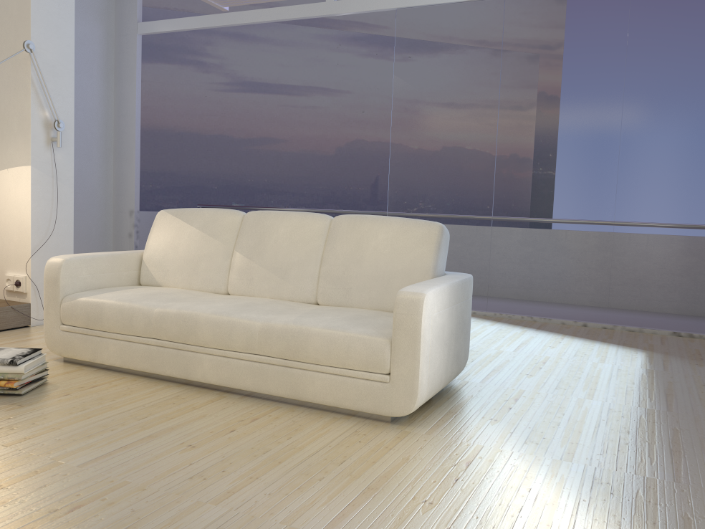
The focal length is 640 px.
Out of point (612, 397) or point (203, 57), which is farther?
point (203, 57)

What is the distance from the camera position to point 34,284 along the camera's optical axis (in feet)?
14.3

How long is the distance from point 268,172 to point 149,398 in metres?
8.41

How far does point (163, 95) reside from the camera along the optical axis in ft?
34.2

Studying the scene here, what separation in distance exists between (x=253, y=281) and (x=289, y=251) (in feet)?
0.87

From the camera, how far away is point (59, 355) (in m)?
3.44

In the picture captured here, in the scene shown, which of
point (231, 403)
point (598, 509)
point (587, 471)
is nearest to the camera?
point (598, 509)

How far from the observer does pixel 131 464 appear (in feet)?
6.99

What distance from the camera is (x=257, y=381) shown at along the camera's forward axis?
2.89m

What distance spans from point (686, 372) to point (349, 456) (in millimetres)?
2495

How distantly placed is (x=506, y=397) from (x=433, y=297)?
0.80 metres

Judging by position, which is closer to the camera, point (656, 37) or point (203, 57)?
point (656, 37)

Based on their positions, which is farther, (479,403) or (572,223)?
(572,223)

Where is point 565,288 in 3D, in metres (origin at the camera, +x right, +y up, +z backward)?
(1.80, -0.20, -5.34)

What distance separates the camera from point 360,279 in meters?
3.26

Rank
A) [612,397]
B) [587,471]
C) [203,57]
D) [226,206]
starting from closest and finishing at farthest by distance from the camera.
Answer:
[587,471] → [612,397] → [226,206] → [203,57]

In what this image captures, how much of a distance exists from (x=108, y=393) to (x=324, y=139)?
8.74 metres

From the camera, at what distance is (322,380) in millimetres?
2749

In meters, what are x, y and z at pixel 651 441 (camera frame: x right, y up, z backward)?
(1.20, -0.71, -2.55)

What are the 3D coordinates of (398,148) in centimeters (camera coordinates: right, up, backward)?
(43, 107, -590)

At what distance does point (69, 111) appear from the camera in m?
4.50

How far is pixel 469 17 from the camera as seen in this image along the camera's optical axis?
5546 mm

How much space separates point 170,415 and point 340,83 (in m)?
9.33
